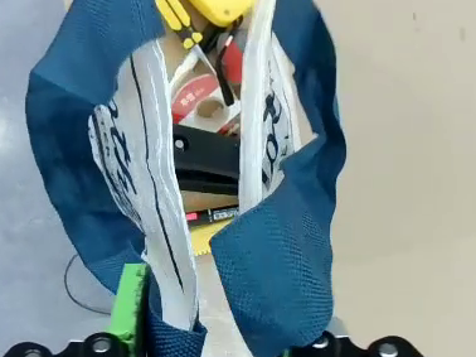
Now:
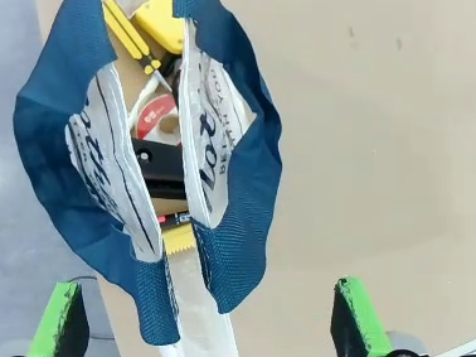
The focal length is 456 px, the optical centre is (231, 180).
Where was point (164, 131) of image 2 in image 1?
[202, 116]
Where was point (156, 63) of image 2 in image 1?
[197, 36]
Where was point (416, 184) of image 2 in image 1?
[468, 189]
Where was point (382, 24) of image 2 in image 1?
[447, 12]
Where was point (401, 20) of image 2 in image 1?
[467, 9]
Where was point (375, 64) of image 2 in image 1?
[438, 56]
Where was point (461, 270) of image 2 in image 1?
out of view
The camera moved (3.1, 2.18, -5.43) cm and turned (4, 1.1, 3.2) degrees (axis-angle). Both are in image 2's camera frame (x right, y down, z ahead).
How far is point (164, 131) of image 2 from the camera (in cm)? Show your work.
In image 1: (202, 116)
Lens distortion: small
Without the rotation = (202, 116) rotated by (-4, -1.1, -3.2) degrees = (191, 150)
Shift in x = 191 − 164 = 27 px
Pixels from centre = 191 − 231 = -40 px
Depth = (focal length × move right − pixels from centre × move ahead) ÷ shift = (456 × 3.1 − (-40) × (-5.43)) ÷ 27 = (1413.6 − 217.2) ÷ 27 = 1196.4 ÷ 27 = 44.3 cm
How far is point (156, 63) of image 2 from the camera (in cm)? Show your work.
In image 1: (197, 36)
Lens distortion: small
Without the rotation = (197, 36) rotated by (-4, -1.1, -3.2) degrees = (182, 72)
Shift in x = 182 − 156 = 26 px
Pixels from centre = 182 − 231 = -49 px
Depth = (focal length × move right − pixels from centre × move ahead) ÷ shift = (456 × 3.1 − (-49) × (-5.43)) ÷ 26 = (1413.6 − 266.07) ÷ 26 = 1147.53 ÷ 26 = 44.1 cm
